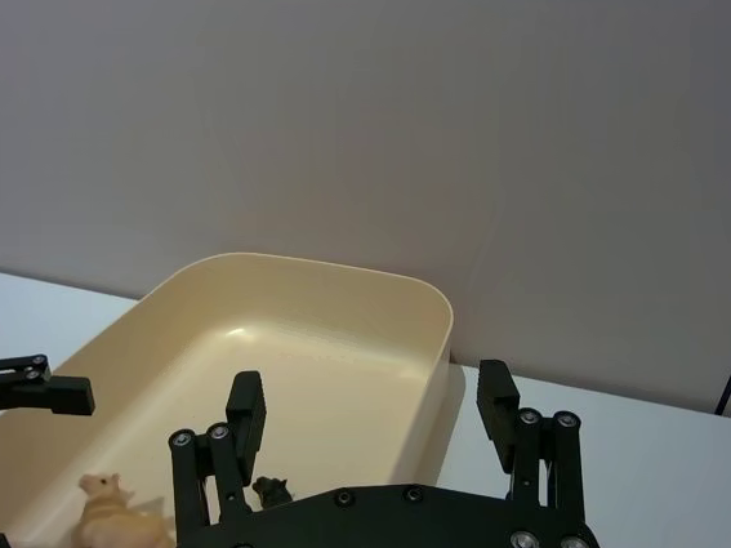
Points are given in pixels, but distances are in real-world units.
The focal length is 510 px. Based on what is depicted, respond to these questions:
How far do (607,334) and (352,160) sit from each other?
214mm

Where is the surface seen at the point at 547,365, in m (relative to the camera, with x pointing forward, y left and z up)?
(0.391, -0.140, -0.070)

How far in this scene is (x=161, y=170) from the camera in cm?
42.8

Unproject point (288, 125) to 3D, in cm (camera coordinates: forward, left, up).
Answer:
(35.2, 5.4, 10.3)

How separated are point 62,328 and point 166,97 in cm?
30.3

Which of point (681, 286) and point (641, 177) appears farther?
point (681, 286)

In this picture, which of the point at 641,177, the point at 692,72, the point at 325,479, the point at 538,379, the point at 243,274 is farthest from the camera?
the point at 243,274

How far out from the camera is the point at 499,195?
1.057 feet

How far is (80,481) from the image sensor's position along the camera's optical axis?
1.159ft

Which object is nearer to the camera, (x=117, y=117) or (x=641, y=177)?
(x=641, y=177)

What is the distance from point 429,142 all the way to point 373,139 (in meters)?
0.039

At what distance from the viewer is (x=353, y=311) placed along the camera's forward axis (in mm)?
418

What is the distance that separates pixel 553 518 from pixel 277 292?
357 mm

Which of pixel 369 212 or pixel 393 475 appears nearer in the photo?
pixel 393 475

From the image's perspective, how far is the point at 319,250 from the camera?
1.358 feet

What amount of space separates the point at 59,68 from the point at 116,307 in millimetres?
259

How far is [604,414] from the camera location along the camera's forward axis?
365 millimetres

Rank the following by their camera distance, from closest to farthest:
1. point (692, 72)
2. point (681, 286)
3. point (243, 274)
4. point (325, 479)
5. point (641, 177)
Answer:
point (692, 72) → point (641, 177) → point (681, 286) → point (325, 479) → point (243, 274)

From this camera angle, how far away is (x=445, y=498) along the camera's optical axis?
0.374 feet

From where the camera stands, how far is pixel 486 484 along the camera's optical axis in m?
0.332

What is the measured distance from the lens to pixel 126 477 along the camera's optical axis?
36.3 centimetres

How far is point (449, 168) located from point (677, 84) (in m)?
0.128

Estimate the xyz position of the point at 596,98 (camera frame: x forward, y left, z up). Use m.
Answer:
(0.267, -0.121, 0.092)
